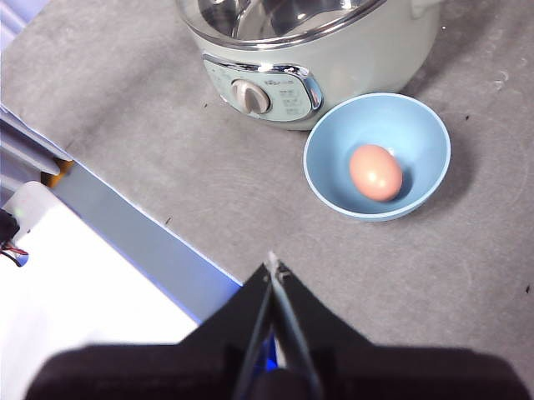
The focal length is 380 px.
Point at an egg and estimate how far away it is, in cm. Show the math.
Position in the image: (374, 172)
Opposite edges: (354, 152), (397, 194)
Size in the image = sqrt((397 - 354)^2 + (194 - 152)^2) = 60 px
Real size: about 5.4 cm
Depth = focal length * real size / size in the image = 380 * 5.4 / 60 = 34.2 cm
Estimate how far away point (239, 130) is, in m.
0.448
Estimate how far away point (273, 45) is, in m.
0.297
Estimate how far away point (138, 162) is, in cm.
47.6
